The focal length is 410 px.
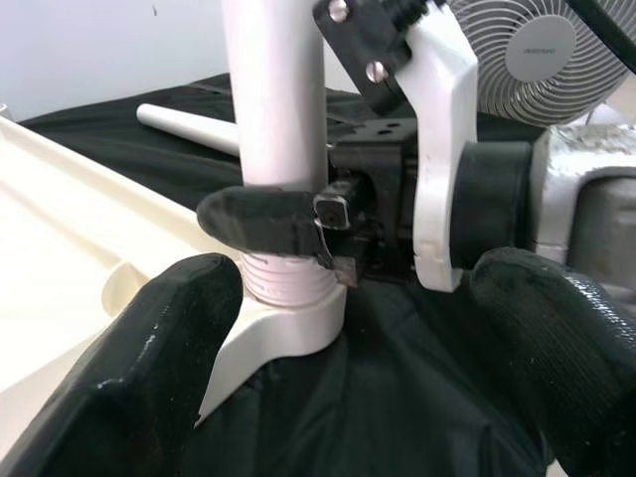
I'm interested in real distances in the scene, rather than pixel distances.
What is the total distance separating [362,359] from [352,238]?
0.088 m

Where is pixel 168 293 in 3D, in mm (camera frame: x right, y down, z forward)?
(-28, 10, 72)

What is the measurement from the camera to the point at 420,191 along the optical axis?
0.121 m

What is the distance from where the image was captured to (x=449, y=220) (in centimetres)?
12.2

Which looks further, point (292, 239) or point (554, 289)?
point (292, 239)

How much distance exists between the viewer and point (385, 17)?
101 millimetres

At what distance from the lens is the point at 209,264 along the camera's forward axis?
0.284 feet

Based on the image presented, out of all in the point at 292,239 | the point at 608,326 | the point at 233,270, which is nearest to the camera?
the point at 608,326

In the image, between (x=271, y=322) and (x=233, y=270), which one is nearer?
(x=233, y=270)

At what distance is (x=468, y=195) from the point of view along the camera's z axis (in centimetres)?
11.9

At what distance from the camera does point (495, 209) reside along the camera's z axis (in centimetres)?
11.6

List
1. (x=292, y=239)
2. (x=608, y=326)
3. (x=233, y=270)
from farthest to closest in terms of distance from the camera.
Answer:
(x=292, y=239) > (x=233, y=270) > (x=608, y=326)

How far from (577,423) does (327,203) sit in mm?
82

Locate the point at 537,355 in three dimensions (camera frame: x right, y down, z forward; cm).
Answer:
(4.0, 2.2, 7.5)

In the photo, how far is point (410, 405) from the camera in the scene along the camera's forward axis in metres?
0.178

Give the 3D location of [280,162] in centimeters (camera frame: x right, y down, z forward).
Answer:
(-1.6, -2.8, 15.3)

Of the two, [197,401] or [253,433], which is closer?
[197,401]

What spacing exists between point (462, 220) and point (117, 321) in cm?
9.5

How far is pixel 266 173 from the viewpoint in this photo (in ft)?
0.514

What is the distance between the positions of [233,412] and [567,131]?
0.168m

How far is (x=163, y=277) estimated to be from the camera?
0.078m

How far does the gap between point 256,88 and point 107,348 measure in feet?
0.361

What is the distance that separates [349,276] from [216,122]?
1.106 feet
